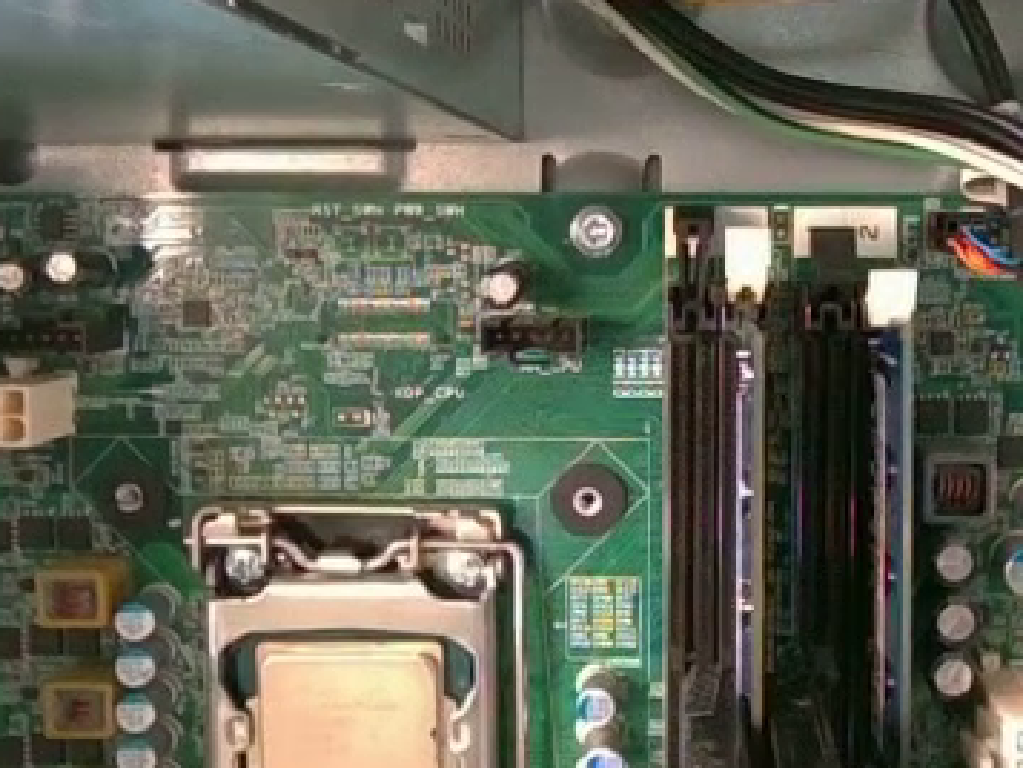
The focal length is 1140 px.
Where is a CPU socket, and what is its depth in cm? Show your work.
Position in the image: (353, 703)
Edges: (210, 705), (524, 683)
Size in pixels = √((524 − 210)² + (705 − 683)²) = 315 px
Physical size ≈ 5.0 cm
Depth = focal length × physical size ÷ size in pixels = 1140 × 5.0 ÷ 315 = 18.1 cm
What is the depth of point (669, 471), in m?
0.16
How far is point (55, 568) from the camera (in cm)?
17.9
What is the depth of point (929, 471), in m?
0.18
